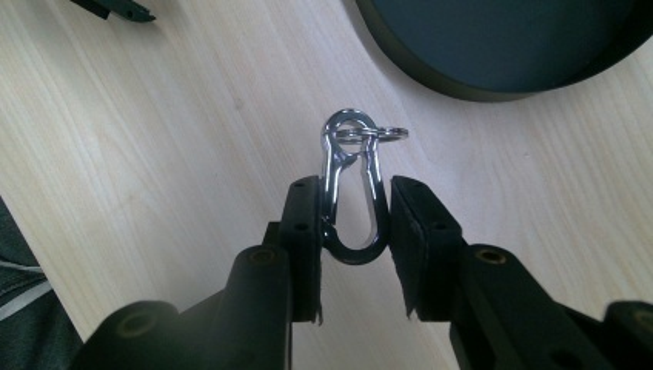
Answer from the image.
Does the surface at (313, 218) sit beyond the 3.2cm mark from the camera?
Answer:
Yes.
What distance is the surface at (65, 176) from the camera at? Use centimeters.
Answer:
Estimated at 19.1cm.
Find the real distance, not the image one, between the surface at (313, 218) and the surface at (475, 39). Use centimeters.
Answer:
Estimated: 15.5cm.
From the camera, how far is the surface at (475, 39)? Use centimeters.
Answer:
17.9cm from the camera.
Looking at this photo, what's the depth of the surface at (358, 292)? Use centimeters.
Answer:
It's about 19.2cm away.
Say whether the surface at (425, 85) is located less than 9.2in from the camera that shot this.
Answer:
Yes.
